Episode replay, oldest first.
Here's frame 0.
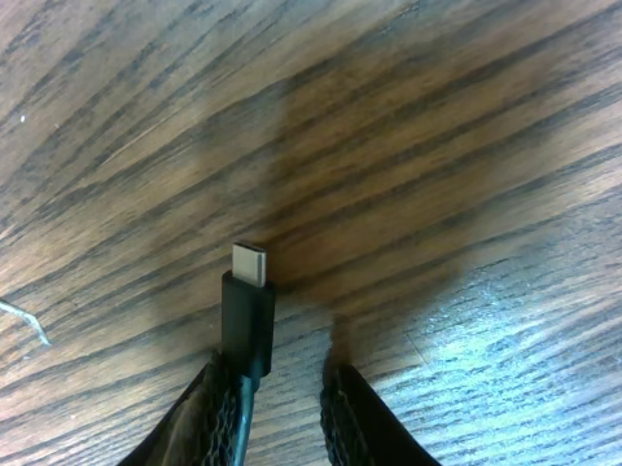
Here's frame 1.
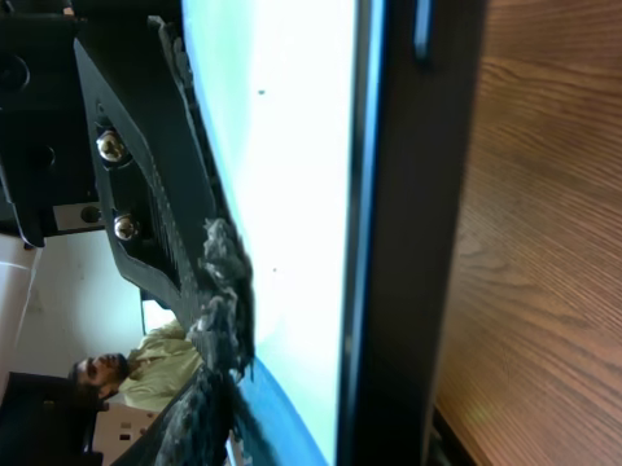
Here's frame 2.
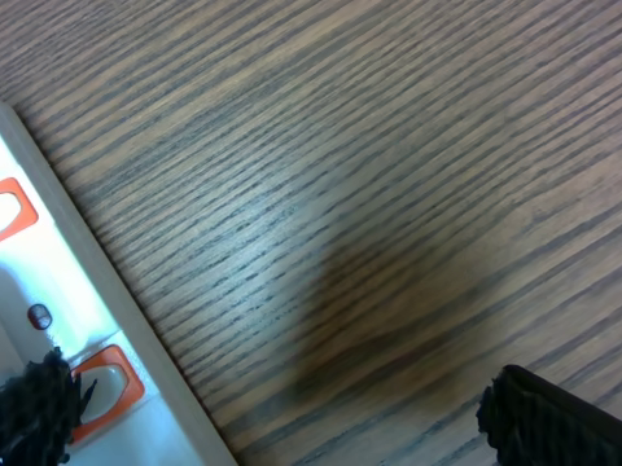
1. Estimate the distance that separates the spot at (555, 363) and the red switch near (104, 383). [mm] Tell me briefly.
roughly 120 mm
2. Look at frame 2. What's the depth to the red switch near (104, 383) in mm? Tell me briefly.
Approximately 99 mm.
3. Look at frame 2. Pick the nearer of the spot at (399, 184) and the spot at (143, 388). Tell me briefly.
The spot at (143, 388).
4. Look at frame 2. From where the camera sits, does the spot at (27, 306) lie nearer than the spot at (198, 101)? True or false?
true
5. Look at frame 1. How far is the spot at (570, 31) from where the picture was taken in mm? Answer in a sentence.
I'd say 306 mm.
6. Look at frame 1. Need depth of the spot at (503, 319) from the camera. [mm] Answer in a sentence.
The spot at (503, 319) sits about 377 mm away.
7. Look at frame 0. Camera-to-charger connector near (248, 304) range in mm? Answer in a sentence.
The camera is 87 mm from the charger connector near (248, 304).
